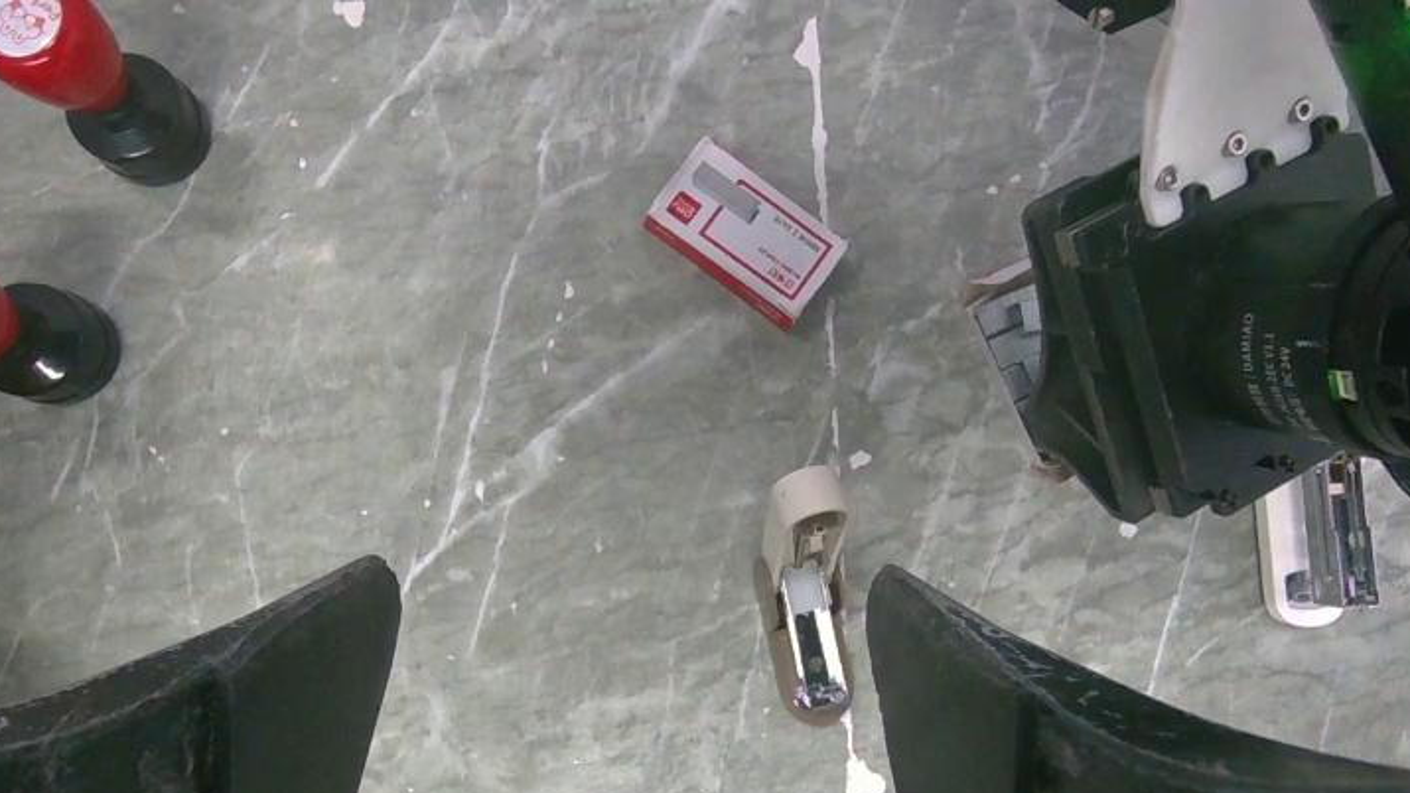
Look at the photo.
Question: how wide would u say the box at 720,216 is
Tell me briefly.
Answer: I'd say 0.040 meters.

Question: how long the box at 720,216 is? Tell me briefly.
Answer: Around 0.069 meters long.

